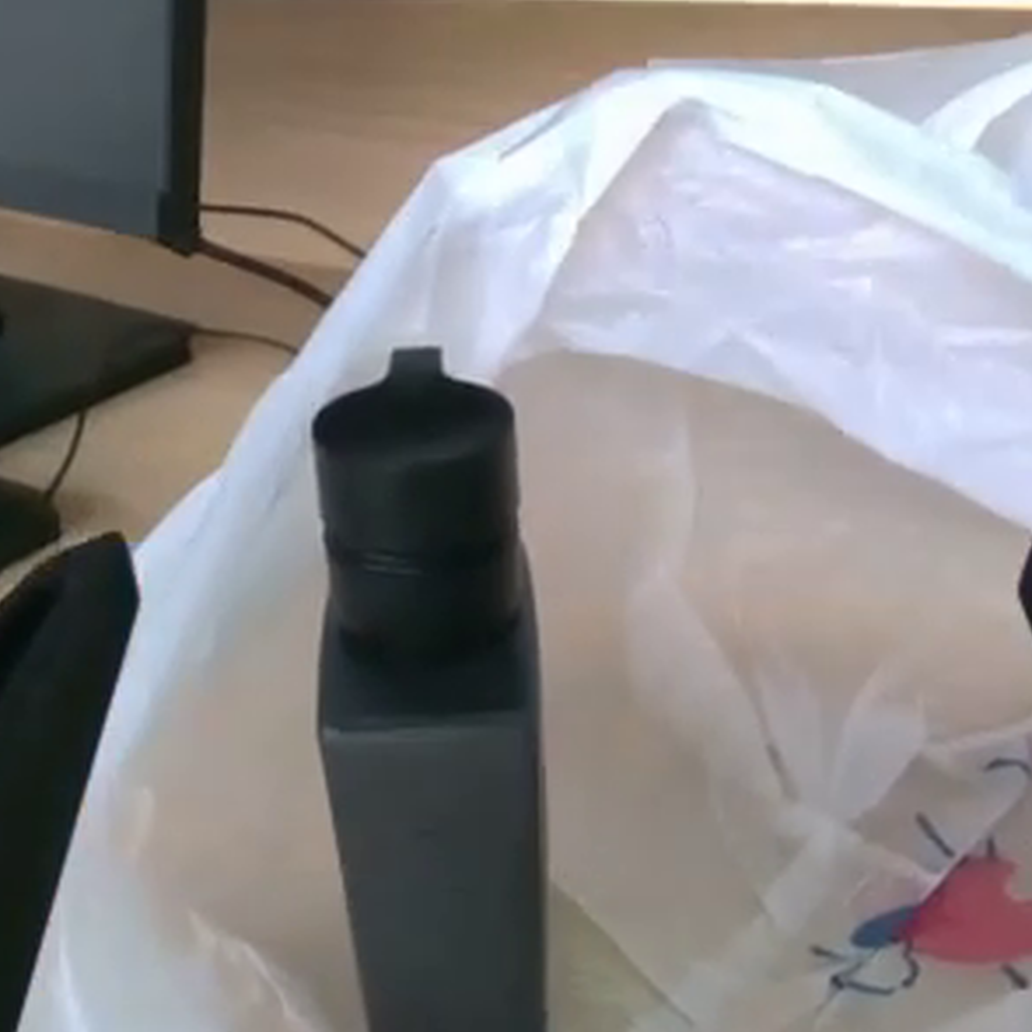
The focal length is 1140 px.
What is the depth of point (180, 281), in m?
0.630
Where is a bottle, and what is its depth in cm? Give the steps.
Location: (432, 823)
Edge pixels: (319, 736), (539, 726)
Span in the image = sqrt((539 - 319)**2 + (736 - 726)**2) = 220 px
Real span ~ 3.2 cm
Distance = focal length * real span / span in the image = 1140 * 3.2 / 220 = 16.6 cm
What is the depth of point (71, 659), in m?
0.099
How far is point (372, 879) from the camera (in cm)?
18.0
